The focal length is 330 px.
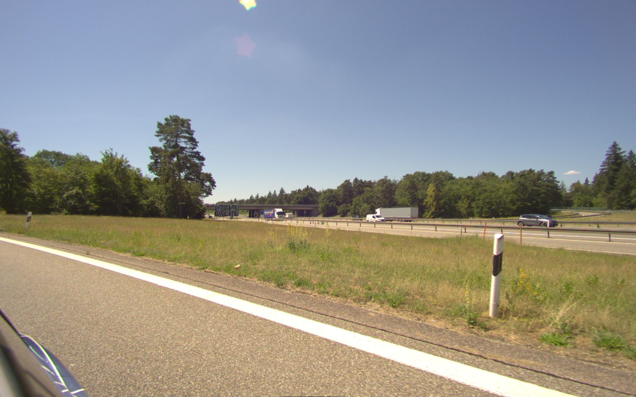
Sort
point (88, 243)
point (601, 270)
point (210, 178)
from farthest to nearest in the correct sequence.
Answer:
1. point (210, 178)
2. point (88, 243)
3. point (601, 270)

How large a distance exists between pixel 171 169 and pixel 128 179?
9534 millimetres

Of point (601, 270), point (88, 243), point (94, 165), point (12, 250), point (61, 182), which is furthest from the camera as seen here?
point (94, 165)

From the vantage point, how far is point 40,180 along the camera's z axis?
47809mm

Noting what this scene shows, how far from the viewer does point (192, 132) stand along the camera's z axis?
190 ft

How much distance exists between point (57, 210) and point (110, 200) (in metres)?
6.50

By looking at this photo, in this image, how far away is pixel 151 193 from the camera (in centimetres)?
5726

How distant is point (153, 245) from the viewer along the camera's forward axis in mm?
10359

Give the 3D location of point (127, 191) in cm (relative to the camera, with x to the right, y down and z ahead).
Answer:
(-3186, -94, 5669)

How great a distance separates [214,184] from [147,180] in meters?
15.6

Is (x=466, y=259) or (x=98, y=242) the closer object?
(x=466, y=259)

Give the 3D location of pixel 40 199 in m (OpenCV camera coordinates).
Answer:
(-37.73, 0.32, 45.69)

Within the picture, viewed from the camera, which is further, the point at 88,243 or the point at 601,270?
the point at 88,243

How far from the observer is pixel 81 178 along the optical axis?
49.2 metres

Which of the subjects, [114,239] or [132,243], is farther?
[114,239]

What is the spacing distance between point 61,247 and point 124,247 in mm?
2009

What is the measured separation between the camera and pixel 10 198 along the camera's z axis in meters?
40.8

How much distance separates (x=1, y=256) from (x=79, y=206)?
47.1 metres

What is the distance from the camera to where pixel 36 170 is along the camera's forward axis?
47.2 meters

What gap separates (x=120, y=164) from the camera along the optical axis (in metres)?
51.7

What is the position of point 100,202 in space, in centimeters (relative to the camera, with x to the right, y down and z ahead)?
(-3096, 74, 4825)

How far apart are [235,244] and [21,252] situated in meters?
6.00

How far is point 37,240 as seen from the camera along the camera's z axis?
43.1 ft
